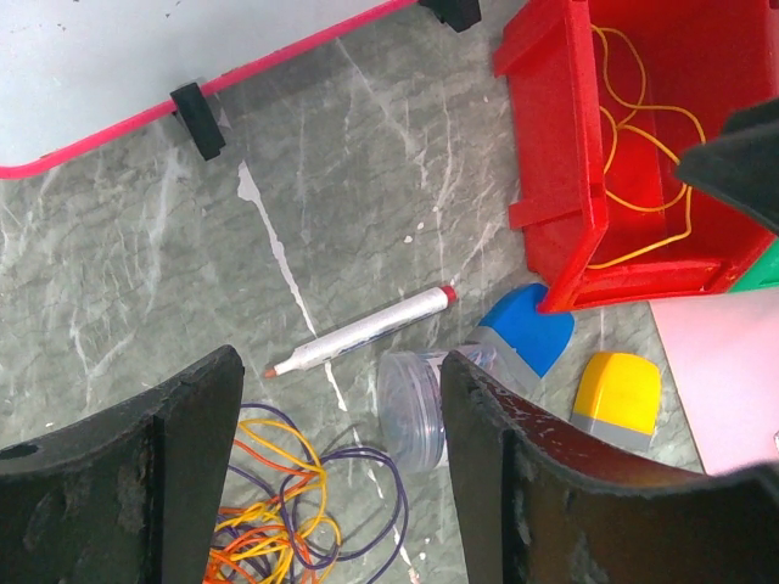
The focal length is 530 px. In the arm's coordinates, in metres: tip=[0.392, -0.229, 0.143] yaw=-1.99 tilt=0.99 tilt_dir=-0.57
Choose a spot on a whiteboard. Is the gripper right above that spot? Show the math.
Whiteboard: pixel (31, 78)
Where the gripper would land: (292, 347)
Offset right in the picture ≈ -0.113 m
Offset up in the picture ≈ 0.107 m
Picture right, in the arm's axes = (cos(yaw), sin(yaw)) = (cos(-1.99), sin(-1.99)) = (-0.407, -0.913)
Picture up, in the arm's axes = (-sin(yaw), cos(yaw)) = (0.913, -0.407)
Move = offset right × picture right + offset up × picture up = -0.113 × (-0.407, -0.913) + 0.107 × (0.913, -0.407) = (0.144, 0.060) m
Target = tip + move = (0.392, -0.229) + (0.144, 0.060) = (0.536, -0.169) m
Distance to move = √(0.144² + 0.060²) = 0.156 m
Lined up (within 0.02 m)? 0.156 ≥ 0.02, so no
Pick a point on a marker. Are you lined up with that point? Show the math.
Marker: pixel (432, 301)
Where the gripper would land: (292, 347)
Offset right in the picture ≈ 0.074 m
Offset up in the picture ≈ 0.026 m
Picture right, in the arm's axes = (cos(yaw), sin(yaw)) = (cos(-1.99), sin(-1.99)) = (-0.407, -0.913)
Picture up, in the arm's axes = (-sin(yaw), cos(yaw)) = (0.913, -0.407)
Move = offset right × picture right + offset up × picture up = 0.074 × (-0.407, -0.913) + 0.026 × (0.913, -0.407) = (-0.006, -0.078) m
Target = tip + move = (0.392, -0.229) + (-0.006, -0.078) = (0.386, -0.307) m
Distance to move = √((-0.006)² + (-0.078)²) = 0.078 m
Lined up (within 0.02 m)? 0.078 ≥ 0.02, so no
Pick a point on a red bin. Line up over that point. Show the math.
Red bin: pixel (709, 41)
Where the gripper would land: (292, 347)
Offset right in the picture ≈ 0.220 m
Offset up in the picture ≈ 0.172 m
Picture right, in the arm's axes = (cos(yaw), sin(yaw)) = (cos(-1.99), sin(-1.99)) = (-0.407, -0.913)
Picture up, in the arm's axes = (-sin(yaw), cos(yaw)) = (0.913, -0.407)
Move = offset right × picture right + offset up × picture up = 0.220 × (-0.407, -0.913) + 0.172 × (0.913, -0.407) = (0.067, -0.271) m
Target = tip + move = (0.392, -0.229) + (0.067, -0.271) = (0.459, -0.500) m
Distance to move = √(0.067² + (-0.271)²) = 0.279 m
Lined up before moving (within 0.02 m)? 0.279 ≥ 0.02, so no
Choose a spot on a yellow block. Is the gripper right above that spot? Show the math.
Yellow block: pixel (618, 389)
Where the gripper would land: (292, 347)
Offset right in the picture ≈ 0.184 m
Offset up in the picture ≈ -0.022 m
Picture right, in the arm's axes = (cos(yaw), sin(yaw)) = (cos(-1.99), sin(-1.99)) = (-0.407, -0.913)
Picture up, in the arm's axes = (-sin(yaw), cos(yaw)) = (0.913, -0.407)
Move = offset right × picture right + offset up × picture up = 0.184 × (-0.407, -0.913) + (-0.022) × (0.913, -0.407) = (-0.095, -0.159) m
Target = tip + move = (0.392, -0.229) + (-0.095, -0.159) = (0.297, -0.388) m
Distance to move = √((-0.095)² + (-0.159)²) = 0.185 m
Lined up (within 0.02 m)? 0.185 ≥ 0.02, so no
